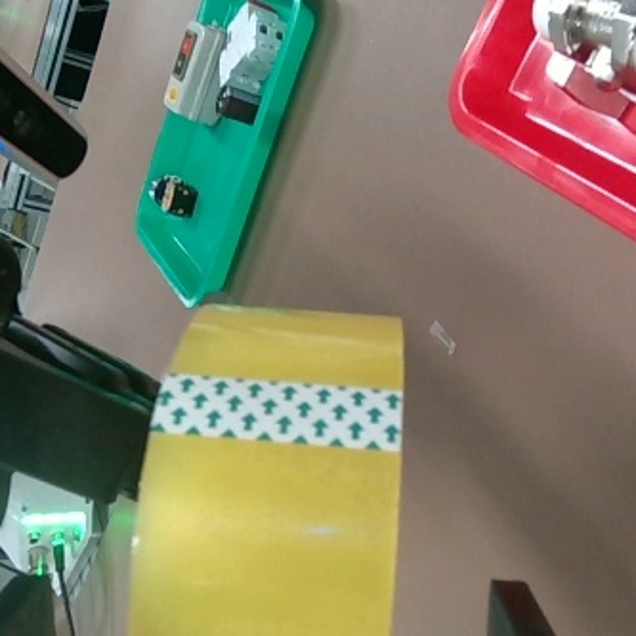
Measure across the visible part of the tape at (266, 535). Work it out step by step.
True size ≈ 5.1 cm
Opposite edges: (134, 532), (395, 551)
Size in pixels = √((395 − 134)² + (551 − 532)²) = 262 px
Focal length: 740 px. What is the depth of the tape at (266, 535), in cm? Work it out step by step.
Distance = focal length × true size ÷ size in pixels = 740 × 5.1 ÷ 262 = 14.4 cm
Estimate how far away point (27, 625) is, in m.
0.136
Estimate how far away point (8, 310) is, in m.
0.261
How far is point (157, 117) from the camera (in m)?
1.017
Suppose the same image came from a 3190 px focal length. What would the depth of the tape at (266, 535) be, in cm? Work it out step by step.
Distance = focal length × true size ÷ size in pixels = 3190 × 5.1 ÷ 262 = 62.1 cm
